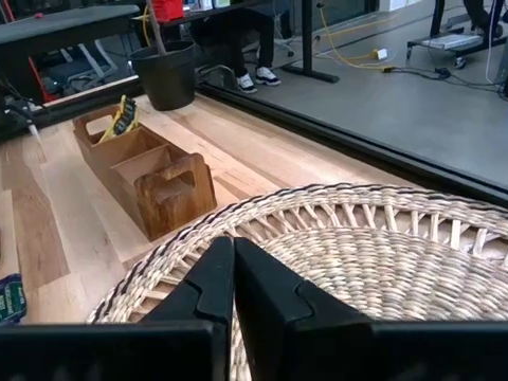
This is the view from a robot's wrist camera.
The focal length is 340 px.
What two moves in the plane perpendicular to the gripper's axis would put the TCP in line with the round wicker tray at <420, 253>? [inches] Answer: right: 5.9 in; down: 3.0 in
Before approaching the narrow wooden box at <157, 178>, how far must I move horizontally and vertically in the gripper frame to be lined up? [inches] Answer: left: 2.1 in; down: 1.6 in
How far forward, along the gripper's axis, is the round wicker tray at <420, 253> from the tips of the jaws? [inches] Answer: 4.9 in
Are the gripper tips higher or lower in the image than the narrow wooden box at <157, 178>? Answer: lower
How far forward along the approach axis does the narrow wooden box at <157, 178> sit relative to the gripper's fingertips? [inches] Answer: 7.6 in
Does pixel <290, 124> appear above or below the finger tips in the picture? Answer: above
